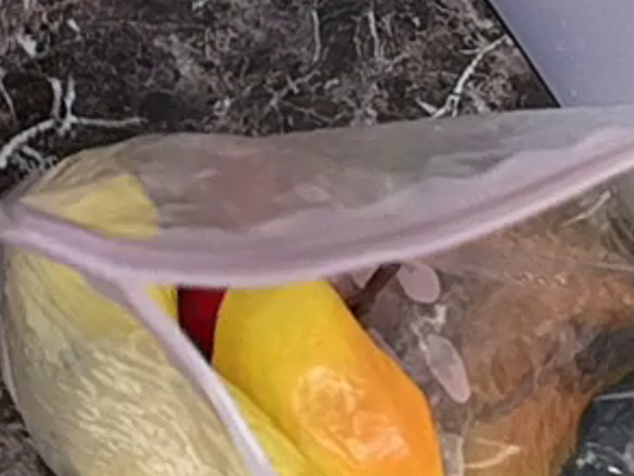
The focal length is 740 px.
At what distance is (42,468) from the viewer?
0.318 meters

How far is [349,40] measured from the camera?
0.507 m

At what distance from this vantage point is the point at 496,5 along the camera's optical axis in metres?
0.686

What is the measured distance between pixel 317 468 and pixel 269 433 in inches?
0.92

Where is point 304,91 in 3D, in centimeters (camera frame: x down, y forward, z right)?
(-9.4, 47.0, -0.9)

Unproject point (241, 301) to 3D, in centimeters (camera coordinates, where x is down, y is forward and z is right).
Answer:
(2.0, 23.5, -2.4)

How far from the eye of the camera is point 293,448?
0.717 ft

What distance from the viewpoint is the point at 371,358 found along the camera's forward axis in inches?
9.37

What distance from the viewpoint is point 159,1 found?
42.8 cm

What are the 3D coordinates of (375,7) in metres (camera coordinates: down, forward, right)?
(-0.171, 0.533, 0.043)

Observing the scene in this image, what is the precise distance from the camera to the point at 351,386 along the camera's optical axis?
0.230 m

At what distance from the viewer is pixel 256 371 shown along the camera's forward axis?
0.228 metres

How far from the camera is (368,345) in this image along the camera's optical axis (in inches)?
9.55

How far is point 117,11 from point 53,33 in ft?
0.148
